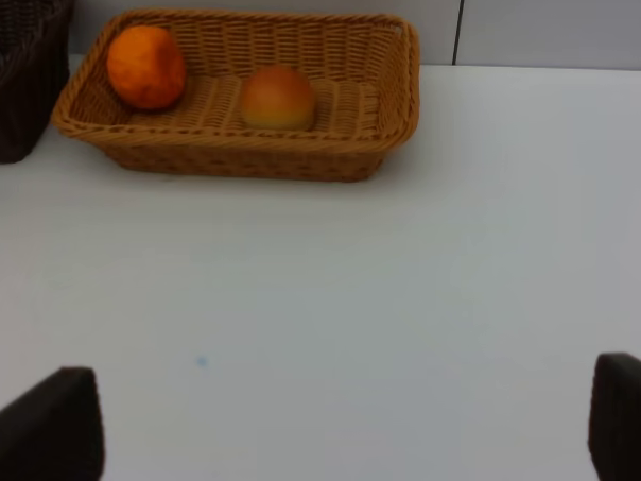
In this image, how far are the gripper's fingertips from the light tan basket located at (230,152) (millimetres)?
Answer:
405 millimeters
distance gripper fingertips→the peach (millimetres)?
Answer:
449 millimeters
